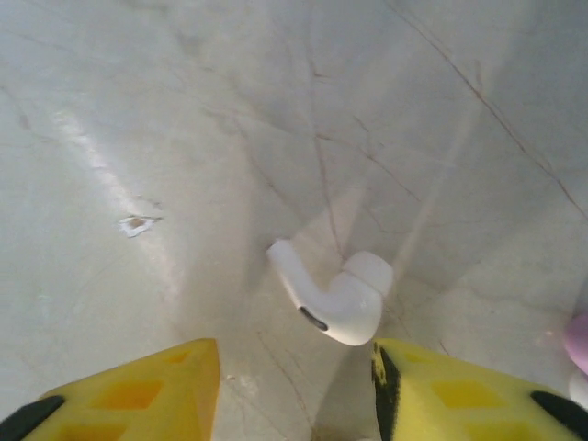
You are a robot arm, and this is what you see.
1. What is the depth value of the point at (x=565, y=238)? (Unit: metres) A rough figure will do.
~0.09 m
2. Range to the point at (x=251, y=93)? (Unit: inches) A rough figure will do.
~4 in
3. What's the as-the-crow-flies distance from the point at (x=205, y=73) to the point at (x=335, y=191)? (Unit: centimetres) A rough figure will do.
~4 cm
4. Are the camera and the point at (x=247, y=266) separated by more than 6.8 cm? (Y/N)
Y
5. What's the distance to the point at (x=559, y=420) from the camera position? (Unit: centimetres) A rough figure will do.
~6 cm
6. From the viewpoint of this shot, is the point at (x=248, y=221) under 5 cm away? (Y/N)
N
